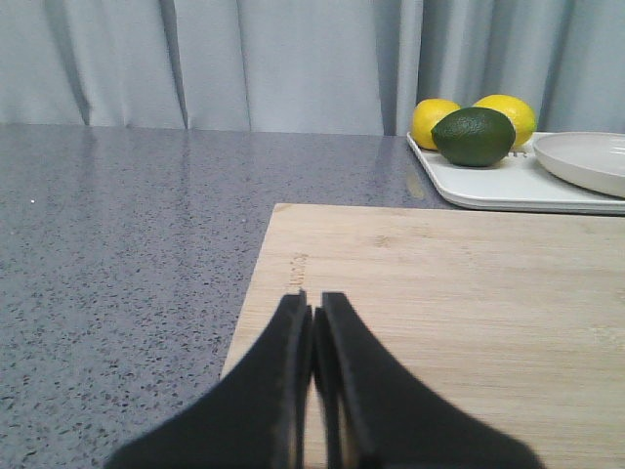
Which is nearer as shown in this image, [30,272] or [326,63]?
[30,272]

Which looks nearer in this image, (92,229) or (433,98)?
(92,229)

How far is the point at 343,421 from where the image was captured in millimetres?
79

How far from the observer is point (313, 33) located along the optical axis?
0.631 meters

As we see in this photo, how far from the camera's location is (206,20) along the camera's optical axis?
61.7cm

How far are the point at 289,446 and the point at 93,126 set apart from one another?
0.714m

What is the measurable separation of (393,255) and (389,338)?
0.086 m

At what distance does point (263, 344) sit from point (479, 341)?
166 mm

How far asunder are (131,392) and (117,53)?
0.546 meters

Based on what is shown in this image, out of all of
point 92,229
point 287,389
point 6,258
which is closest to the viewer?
point 287,389

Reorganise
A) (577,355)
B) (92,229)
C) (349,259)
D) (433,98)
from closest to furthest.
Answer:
(577,355)
(349,259)
(92,229)
(433,98)

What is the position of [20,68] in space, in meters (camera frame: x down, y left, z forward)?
(-0.194, 0.396, 0.652)

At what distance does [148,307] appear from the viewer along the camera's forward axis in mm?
273

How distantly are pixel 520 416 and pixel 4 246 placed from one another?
33.9 cm

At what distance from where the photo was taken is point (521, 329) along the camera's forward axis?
238 mm

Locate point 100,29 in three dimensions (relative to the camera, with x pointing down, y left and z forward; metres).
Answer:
(-0.238, 0.278, 0.629)

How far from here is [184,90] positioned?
655 mm

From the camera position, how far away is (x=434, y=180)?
465mm

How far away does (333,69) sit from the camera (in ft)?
2.130

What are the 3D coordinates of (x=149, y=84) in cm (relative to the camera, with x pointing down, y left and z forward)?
(-17.4, 22.2, 65.4)

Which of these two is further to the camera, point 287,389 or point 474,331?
point 474,331

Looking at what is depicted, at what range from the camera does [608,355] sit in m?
0.222

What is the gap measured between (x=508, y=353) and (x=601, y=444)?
0.171 ft
